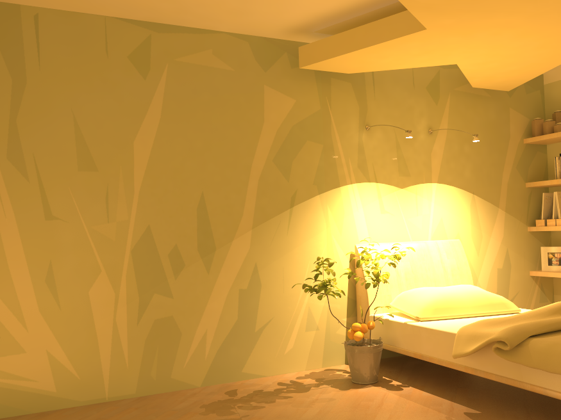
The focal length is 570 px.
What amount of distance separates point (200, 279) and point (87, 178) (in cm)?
96

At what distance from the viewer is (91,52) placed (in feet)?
11.7

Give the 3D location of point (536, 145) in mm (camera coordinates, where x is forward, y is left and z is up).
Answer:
(5193, -2366, 600)

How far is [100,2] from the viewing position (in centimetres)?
341

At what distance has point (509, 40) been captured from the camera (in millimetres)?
3529

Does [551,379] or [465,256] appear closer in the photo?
[551,379]

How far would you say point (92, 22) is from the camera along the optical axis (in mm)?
3575

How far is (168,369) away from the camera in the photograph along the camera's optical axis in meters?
3.66

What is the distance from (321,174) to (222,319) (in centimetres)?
128

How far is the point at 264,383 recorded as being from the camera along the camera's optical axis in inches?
149

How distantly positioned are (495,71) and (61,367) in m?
3.61

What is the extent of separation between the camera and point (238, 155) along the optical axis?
12.9 ft

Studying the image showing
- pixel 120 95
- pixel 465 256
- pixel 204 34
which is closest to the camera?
pixel 120 95

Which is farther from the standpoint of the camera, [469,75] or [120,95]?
[469,75]

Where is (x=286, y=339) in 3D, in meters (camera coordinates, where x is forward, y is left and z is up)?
(4.03, -0.05, -0.92)

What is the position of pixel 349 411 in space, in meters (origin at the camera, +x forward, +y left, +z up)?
(3.11, -0.38, -1.11)

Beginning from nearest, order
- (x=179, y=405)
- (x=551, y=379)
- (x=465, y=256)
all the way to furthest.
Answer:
(x=551, y=379) → (x=179, y=405) → (x=465, y=256)

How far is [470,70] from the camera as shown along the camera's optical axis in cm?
417

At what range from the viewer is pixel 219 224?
3.86 m

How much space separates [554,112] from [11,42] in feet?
14.3

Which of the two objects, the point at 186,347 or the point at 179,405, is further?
the point at 186,347

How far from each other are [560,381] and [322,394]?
1.39 m

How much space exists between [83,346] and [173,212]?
3.22ft
